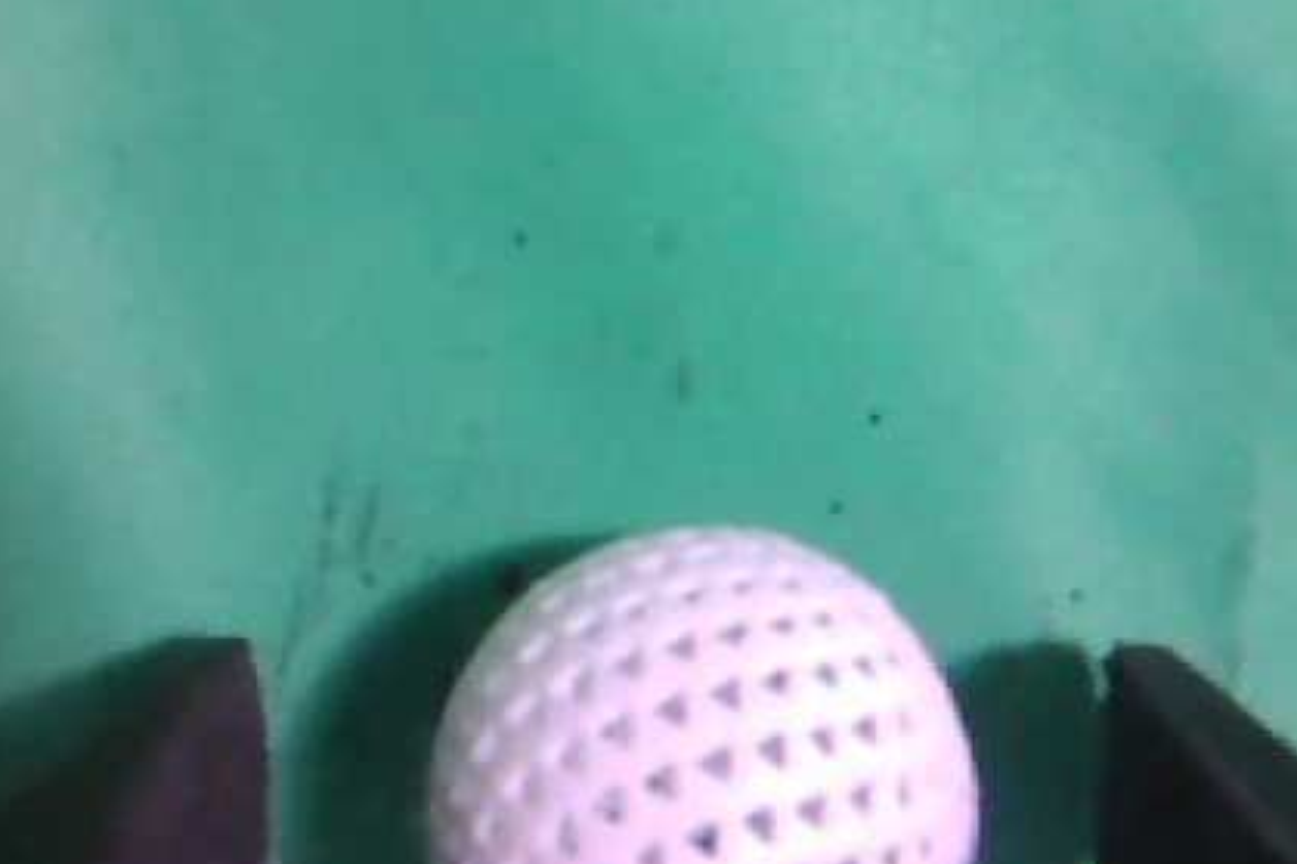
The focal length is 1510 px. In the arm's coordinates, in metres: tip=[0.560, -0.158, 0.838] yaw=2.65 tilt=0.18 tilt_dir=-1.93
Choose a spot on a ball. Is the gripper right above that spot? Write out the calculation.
Ball: at (701, 806)
Where the gripper would land: (670, 628)
Offset right in the image ≈ 0.002 m
Offset up in the image ≈ -0.004 m
Image right, in the arm's axes = (cos(yaw), sin(yaw)) = (cos(2.65), sin(2.65)) = (-0.882, 0.472)
Image up, in the arm's axes = (-sin(yaw), cos(yaw)) = (-0.472, -0.882)
Move = offset right × image right + offset up × image up = 0.002 × (-0.882, 0.472) + (-0.004) × (-0.472, -0.882) = (0.000, 0.004) m
New position = tip + move = (0.560, -0.158) + (0.000, 0.004) = (0.560, -0.154) m
Distance to move = √(0.000² + 0.004²) = 0.004 m
Lined up (within 0.02 m)? 0.004 < 0.02, so yes
